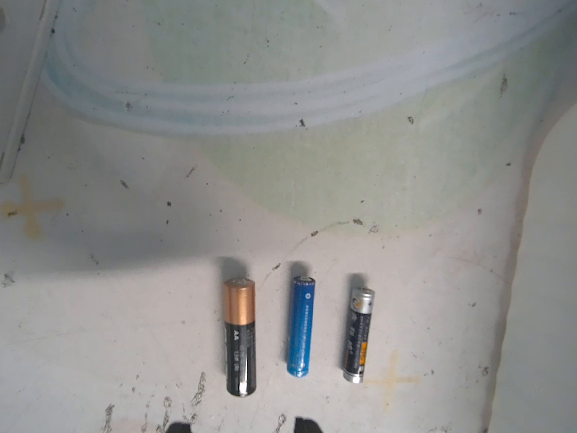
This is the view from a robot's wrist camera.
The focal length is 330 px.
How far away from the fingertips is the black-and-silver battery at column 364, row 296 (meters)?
approx. 0.081 m
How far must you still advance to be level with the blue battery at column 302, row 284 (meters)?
approx. 0.058 m
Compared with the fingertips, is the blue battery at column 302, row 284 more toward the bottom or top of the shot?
top
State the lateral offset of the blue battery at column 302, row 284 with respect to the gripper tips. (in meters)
right by 0.026 m
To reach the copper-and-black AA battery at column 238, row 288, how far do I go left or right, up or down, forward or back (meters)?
left by 0.003 m, up by 0.007 m, forward by 0.052 m
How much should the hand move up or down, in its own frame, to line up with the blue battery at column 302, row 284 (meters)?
up by 0.004 m
